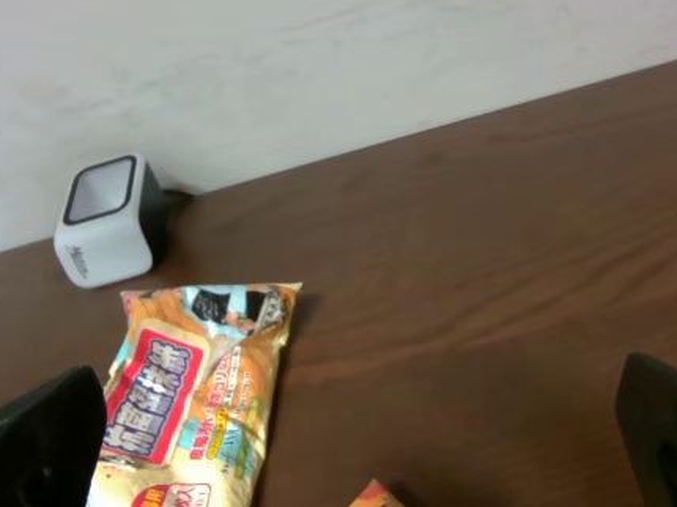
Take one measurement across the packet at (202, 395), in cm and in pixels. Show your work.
Real span ~ 9.0 cm
Endpoints: (109, 379), (269, 408)
Span in the image = sqrt((269 - 109)**2 + (408 - 379)**2) = 163 px
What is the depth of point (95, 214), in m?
0.482
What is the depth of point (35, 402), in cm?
7.9
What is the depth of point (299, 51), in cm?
54.5
